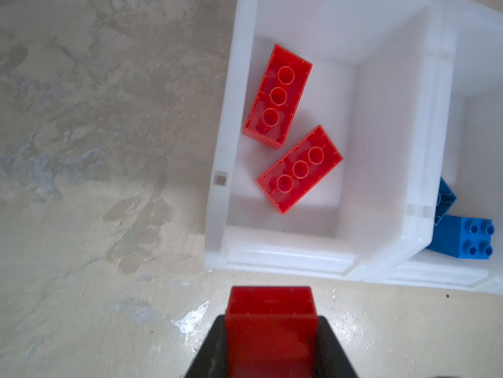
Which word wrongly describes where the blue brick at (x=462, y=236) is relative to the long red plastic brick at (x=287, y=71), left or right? Left
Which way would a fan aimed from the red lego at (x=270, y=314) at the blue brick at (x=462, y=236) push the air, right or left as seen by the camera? Right
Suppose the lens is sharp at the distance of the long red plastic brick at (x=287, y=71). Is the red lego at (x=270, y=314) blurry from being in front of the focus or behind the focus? In front of the focus
